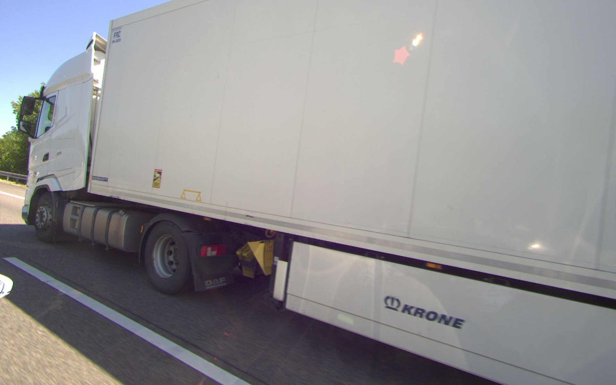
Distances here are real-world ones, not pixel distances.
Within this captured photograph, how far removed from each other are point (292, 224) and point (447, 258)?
147 cm

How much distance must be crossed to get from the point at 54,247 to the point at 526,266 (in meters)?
7.54

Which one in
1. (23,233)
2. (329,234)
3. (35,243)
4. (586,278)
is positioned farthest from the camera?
(23,233)

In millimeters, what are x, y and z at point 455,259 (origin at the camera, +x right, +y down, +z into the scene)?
(1097, 420, 2384)

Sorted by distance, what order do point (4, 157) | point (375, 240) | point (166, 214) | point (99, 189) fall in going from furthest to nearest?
point (4, 157) → point (99, 189) → point (166, 214) → point (375, 240)

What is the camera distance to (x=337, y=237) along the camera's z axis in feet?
9.71

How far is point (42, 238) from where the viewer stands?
22.2 feet

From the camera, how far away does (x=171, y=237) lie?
453 cm

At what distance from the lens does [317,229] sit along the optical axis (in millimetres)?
3070

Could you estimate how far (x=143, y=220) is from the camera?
4710 mm

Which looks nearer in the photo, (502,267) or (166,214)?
(502,267)

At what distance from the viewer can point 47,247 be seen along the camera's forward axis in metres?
6.03

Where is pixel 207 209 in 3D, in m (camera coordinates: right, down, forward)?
(-1.25, 0.10, 3.88)

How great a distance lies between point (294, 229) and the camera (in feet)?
10.5

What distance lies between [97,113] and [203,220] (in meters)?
3.00

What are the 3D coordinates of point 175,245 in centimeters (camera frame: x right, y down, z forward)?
(-195, 62, 460)

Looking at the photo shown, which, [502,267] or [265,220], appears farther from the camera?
[265,220]

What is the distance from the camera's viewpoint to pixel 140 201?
4.60 m

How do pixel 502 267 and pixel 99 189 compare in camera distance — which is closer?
pixel 502 267

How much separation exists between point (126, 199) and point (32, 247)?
9.06 ft

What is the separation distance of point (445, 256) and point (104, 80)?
6005 millimetres

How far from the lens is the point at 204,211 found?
388 cm

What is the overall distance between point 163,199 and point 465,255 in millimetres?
3768
